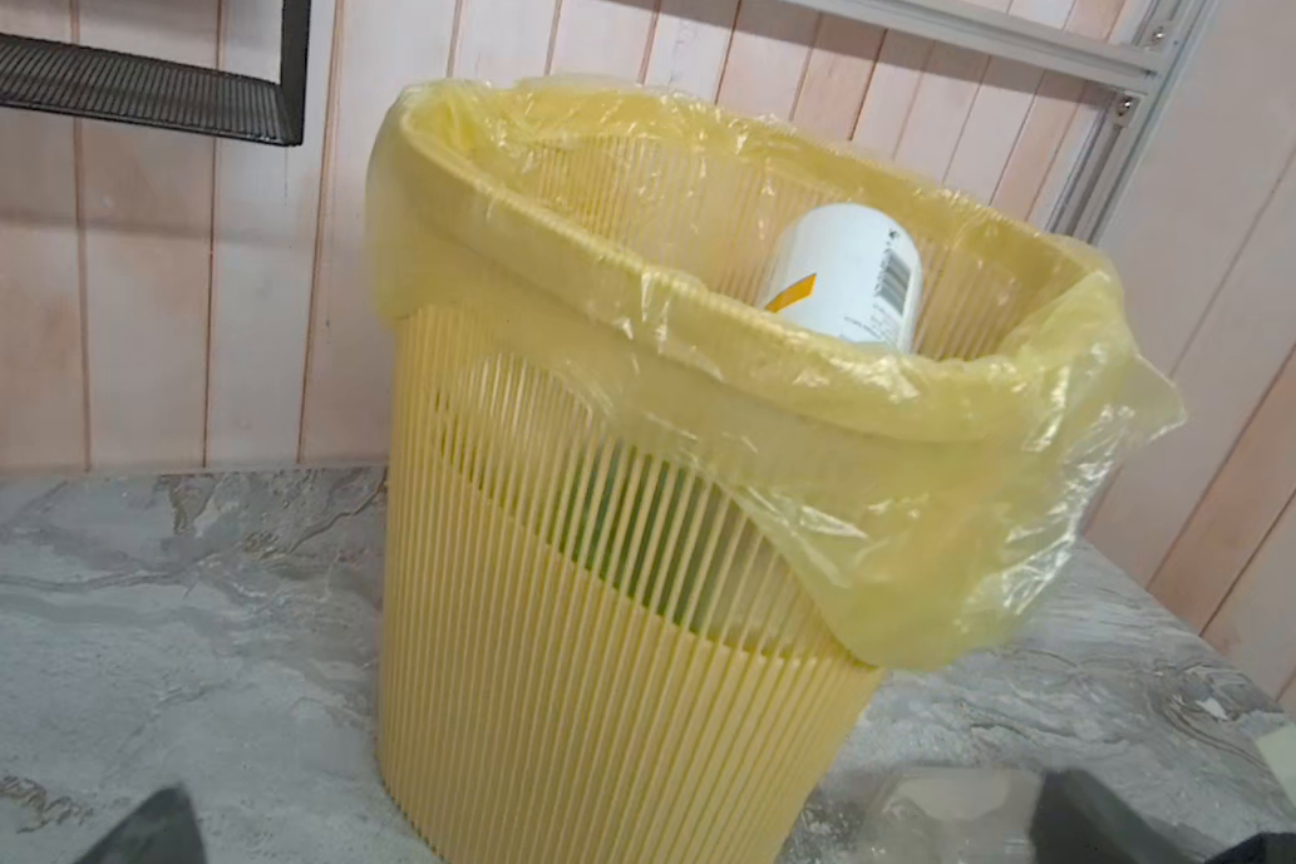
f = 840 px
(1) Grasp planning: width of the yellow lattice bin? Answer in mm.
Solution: 216 millimeters
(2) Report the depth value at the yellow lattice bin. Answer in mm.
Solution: 239 millimeters
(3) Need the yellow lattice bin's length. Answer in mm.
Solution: 360 millimeters
